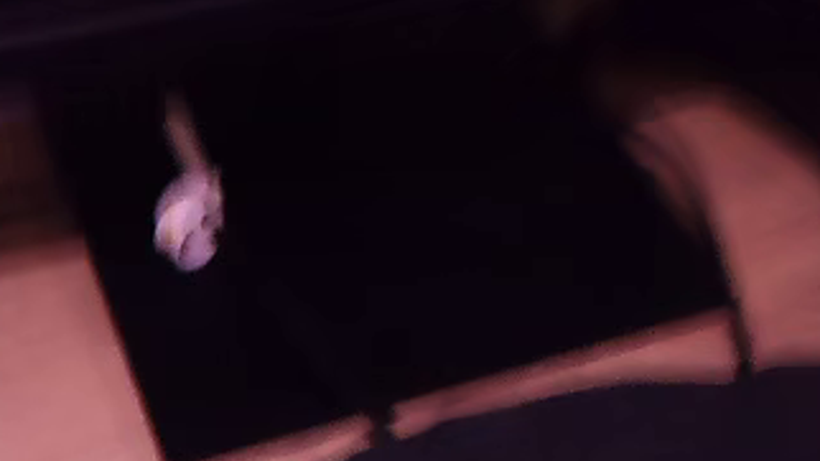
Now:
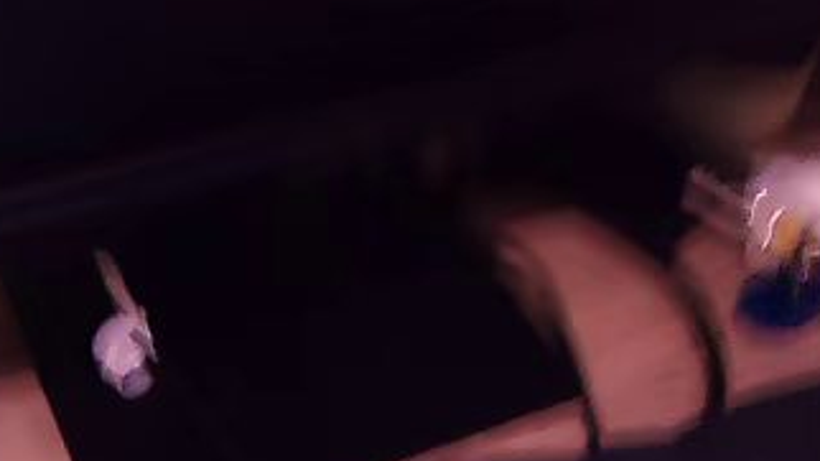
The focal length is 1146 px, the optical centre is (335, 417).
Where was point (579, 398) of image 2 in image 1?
[726, 306]
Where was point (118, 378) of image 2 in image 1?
[174, 245]
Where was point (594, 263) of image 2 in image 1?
[744, 149]
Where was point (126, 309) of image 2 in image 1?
[191, 165]
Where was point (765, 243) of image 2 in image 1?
out of view
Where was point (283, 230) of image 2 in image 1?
[379, 88]
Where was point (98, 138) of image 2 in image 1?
out of view
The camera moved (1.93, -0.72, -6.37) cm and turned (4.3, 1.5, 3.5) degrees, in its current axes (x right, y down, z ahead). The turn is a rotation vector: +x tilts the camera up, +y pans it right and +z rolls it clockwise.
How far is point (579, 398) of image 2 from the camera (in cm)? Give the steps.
Same point in image 1: (726, 306)
Lens distortion: small
With the camera's turn undone = (726, 306) rotated by (-4.3, -1.5, -3.5) degrees = (686, 370)
Parallax in x = 686 − 579 = 107 px
Pixels from centre = 686 − 335 = 351 px
Depth = (focal length × move right − pixels from centre × move ahead) ÷ parallax = (1146 × 1.93 − 351 × (-6.37)) ÷ 107 = (2211.78 − (-2235.87)) ÷ 107 = 4447.65 ÷ 107 = 41.6 cm
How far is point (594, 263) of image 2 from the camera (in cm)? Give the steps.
Same point in image 1: (744, 149)
Lens distortion: small
With the camera's turn undone = (744, 149) rotated by (-4.3, -1.5, -3.5) degrees = (691, 217)
Parallax in x = 691 − 594 = 97 px
Pixels from centre = 691 − 335 = 356 px
Depth = (focal length × move right − pixels from centre × move ahead) ÷ parallax = (1146 × 1.93 − 356 × (-6.37)) ÷ 97 = (2211.78 − (-2267.72)) ÷ 97 = 4479.5 ÷ 97 = 46.2 cm
